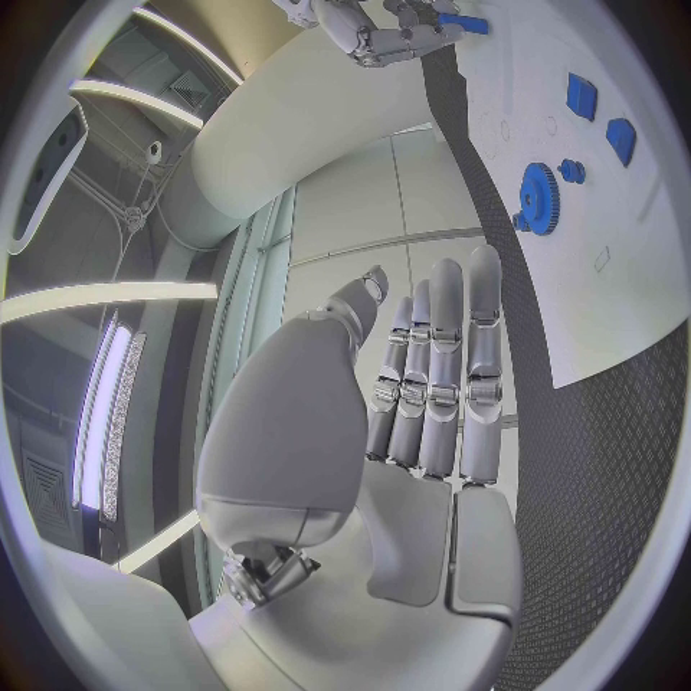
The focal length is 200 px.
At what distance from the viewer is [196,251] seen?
1588 millimetres

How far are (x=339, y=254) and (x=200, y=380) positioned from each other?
1399 millimetres

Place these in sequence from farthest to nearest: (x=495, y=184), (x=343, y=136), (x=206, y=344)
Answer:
(x=206, y=344) > (x=343, y=136) > (x=495, y=184)

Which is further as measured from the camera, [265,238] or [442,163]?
[265,238]

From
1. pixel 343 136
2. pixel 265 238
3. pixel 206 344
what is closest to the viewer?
pixel 343 136

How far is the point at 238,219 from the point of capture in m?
1.506

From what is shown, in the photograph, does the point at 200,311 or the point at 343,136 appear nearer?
the point at 343,136

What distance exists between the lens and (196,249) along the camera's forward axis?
1.569 m

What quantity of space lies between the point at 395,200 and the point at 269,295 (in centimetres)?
133.0

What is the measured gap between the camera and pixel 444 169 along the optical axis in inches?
46.79

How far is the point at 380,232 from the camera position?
1.329 metres

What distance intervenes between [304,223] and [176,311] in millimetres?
1367

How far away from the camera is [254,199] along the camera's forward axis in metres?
1.363

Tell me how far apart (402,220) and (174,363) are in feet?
6.883

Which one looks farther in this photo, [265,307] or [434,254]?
[265,307]

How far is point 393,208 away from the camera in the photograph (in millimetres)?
1315

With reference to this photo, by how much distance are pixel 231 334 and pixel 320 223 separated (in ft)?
3.832

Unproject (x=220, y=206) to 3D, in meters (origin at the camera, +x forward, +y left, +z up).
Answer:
(1.347, 1.130, 1.009)

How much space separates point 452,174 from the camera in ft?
3.789

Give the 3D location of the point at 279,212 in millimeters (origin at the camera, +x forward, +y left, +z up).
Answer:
(2083, 834, 1330)

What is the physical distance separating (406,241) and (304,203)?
44.04 inches

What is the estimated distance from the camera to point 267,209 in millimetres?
2101

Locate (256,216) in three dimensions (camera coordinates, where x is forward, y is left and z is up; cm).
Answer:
(195.5, 107.4, 124.0)
